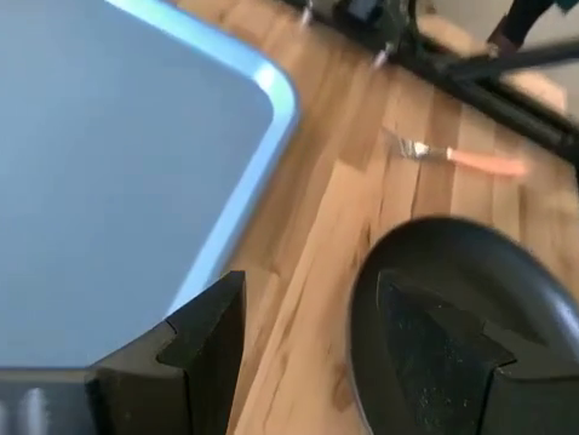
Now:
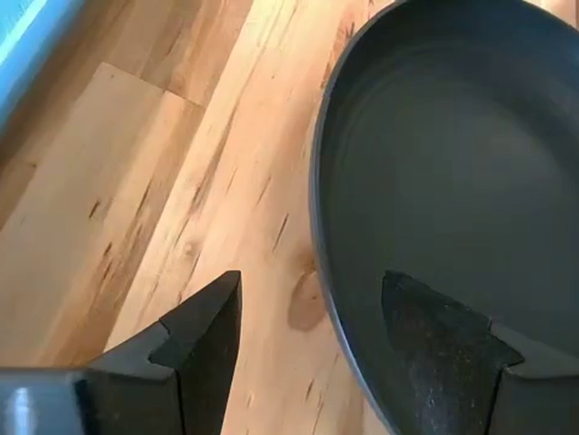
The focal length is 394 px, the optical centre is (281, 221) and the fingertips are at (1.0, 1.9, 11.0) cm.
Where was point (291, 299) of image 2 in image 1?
[333, 392]
